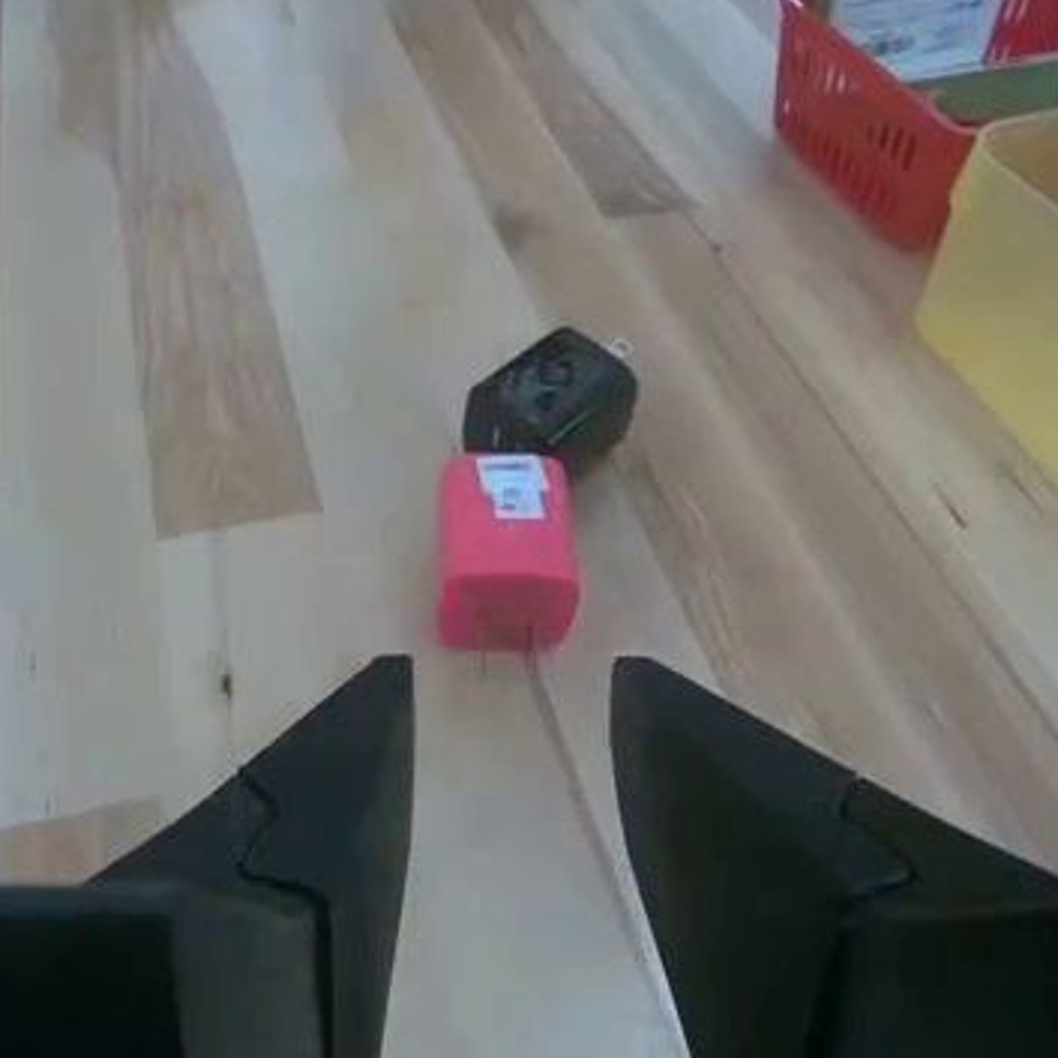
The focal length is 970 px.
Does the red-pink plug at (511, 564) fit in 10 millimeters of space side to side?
no
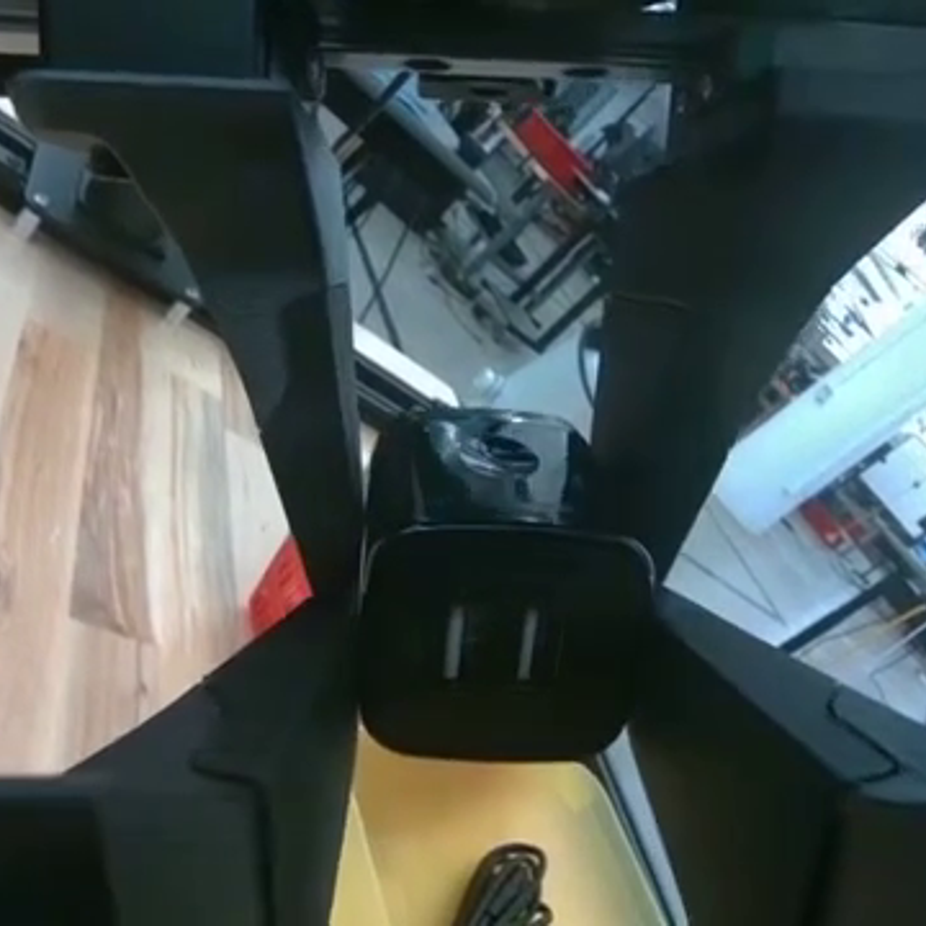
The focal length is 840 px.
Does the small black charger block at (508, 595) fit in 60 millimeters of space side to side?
yes
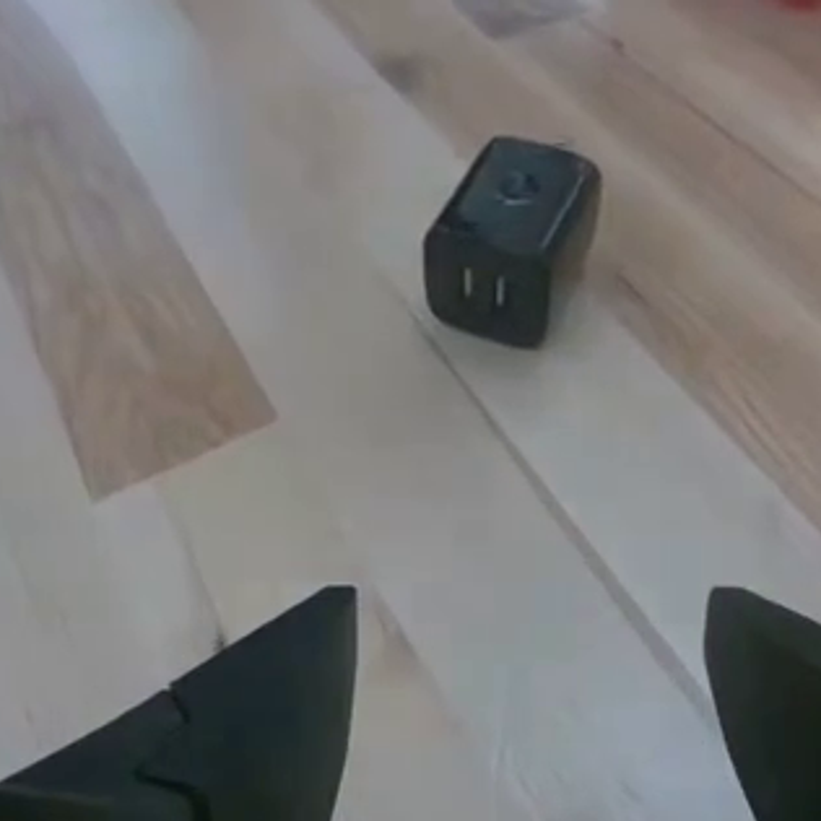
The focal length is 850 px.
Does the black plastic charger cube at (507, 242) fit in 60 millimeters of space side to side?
yes
